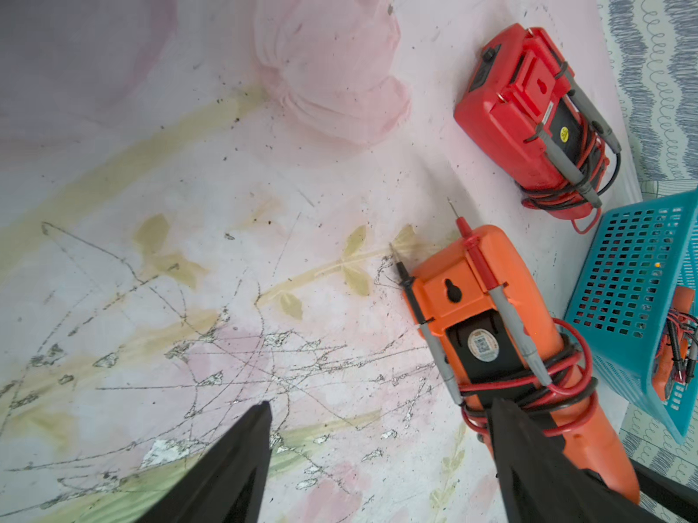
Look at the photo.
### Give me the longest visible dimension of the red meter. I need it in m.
0.167 metres

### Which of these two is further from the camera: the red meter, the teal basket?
the teal basket

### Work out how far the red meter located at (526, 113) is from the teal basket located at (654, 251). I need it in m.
0.278 metres

